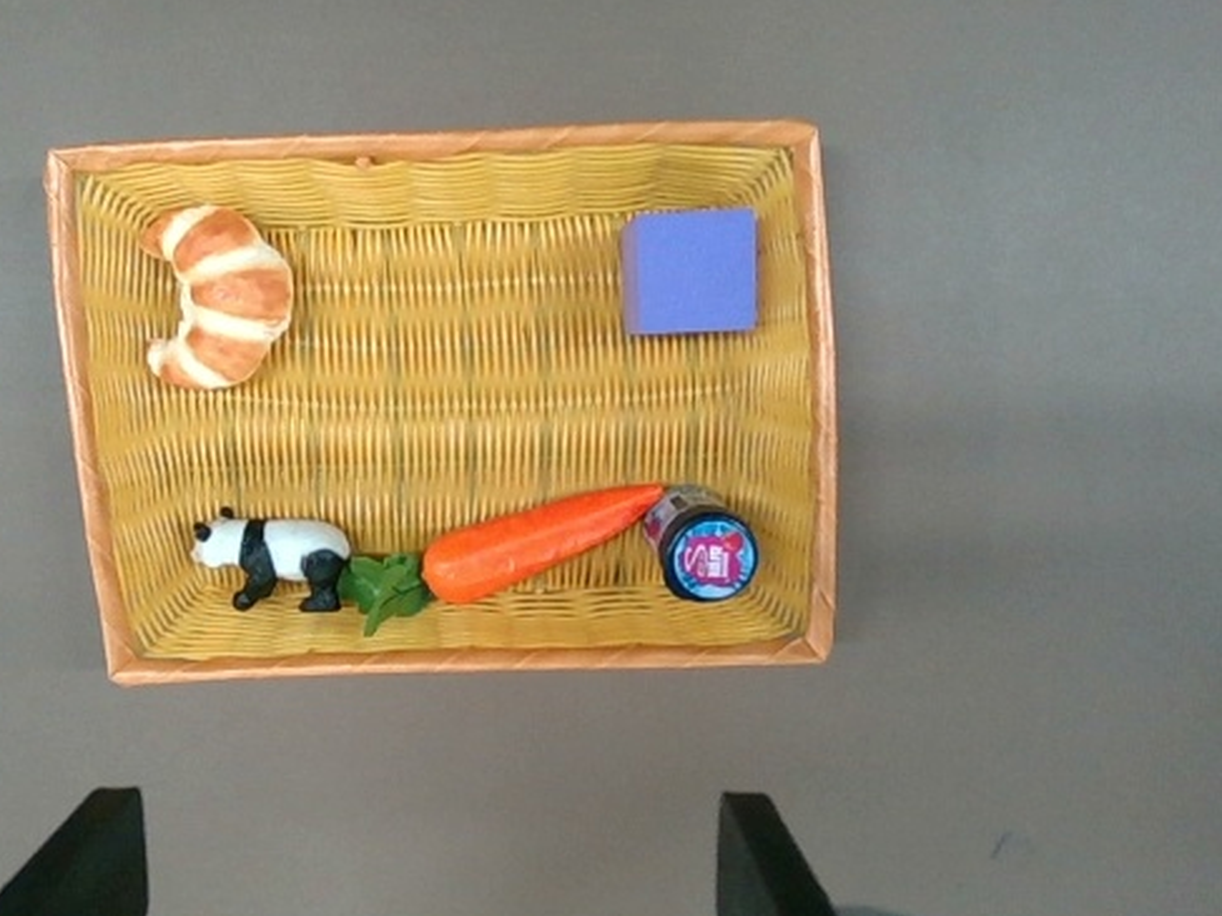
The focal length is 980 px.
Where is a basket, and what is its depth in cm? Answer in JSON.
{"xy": [452, 382], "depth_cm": 56.9}
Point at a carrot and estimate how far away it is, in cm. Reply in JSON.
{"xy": [498, 553], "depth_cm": 55.0}
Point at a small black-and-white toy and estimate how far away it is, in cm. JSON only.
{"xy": [274, 548], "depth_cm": 55.2}
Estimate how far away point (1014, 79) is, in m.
0.55
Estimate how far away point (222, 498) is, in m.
0.58
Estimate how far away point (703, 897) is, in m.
0.61
